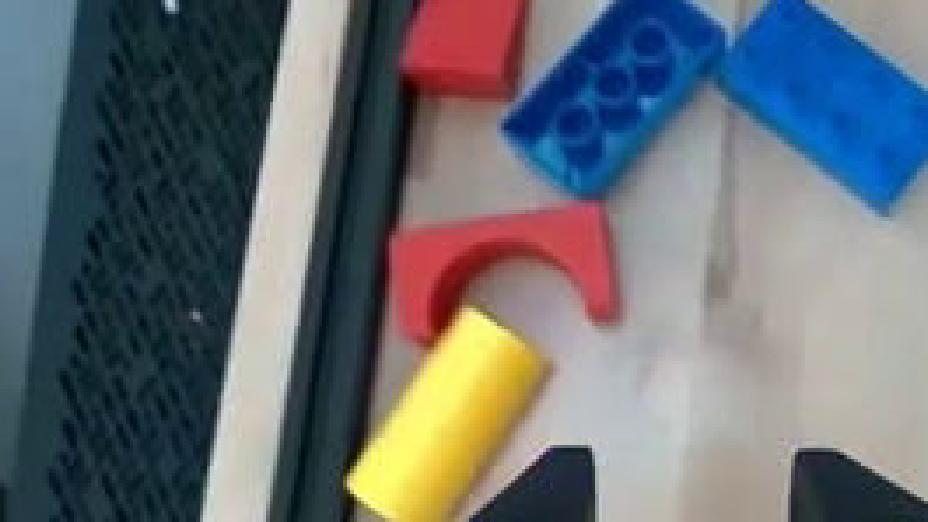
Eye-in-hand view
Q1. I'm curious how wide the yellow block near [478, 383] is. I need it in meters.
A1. Roughly 0.029 meters.

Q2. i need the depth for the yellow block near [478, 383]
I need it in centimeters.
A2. Around 31.0 centimeters.

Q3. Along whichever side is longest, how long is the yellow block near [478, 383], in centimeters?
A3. 6.0 centimeters or so.

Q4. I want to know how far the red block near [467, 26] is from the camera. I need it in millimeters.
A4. I'd say 333 millimeters.

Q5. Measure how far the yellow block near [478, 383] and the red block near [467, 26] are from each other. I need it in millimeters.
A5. Around 106 millimeters, point to point.

